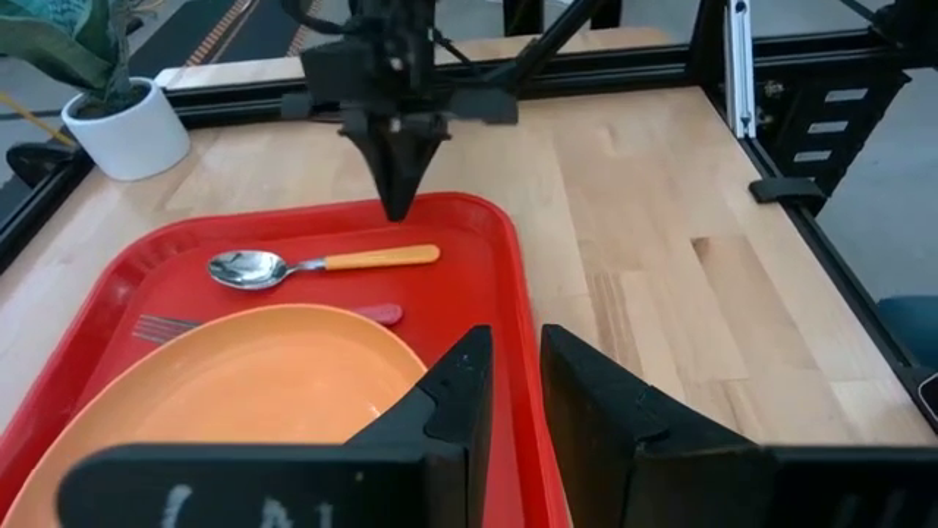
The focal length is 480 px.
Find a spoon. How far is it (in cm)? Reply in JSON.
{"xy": [245, 270], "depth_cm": 40.4}
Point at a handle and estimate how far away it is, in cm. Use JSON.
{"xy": [405, 255], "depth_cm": 40.1}
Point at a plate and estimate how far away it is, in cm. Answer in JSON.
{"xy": [285, 374], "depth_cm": 33.2}
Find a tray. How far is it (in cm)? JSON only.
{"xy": [463, 292], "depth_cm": 38.1}
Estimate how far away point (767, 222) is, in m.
0.405
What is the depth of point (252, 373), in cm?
33.2
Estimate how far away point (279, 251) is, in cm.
42.9
